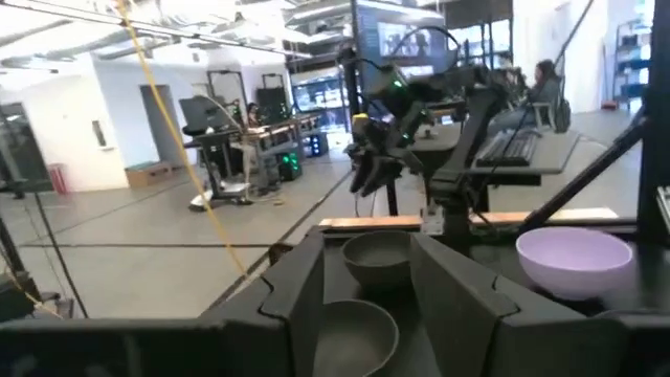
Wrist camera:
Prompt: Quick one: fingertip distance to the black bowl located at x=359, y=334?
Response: 15.6 in

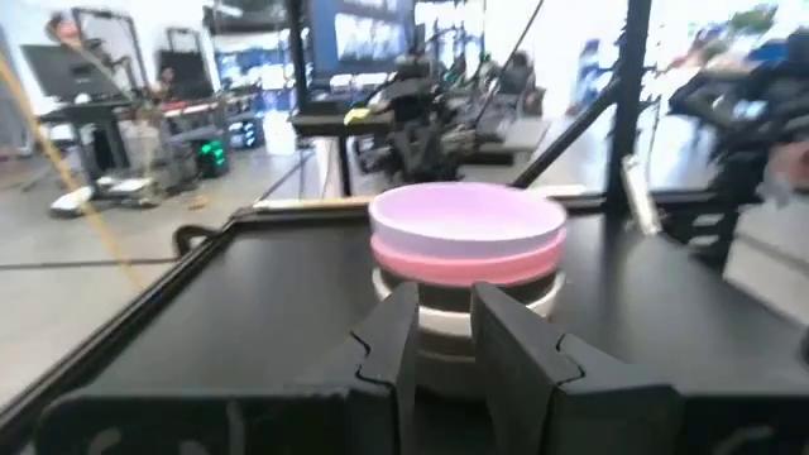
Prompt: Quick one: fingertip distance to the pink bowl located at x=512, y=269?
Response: 6.8 in

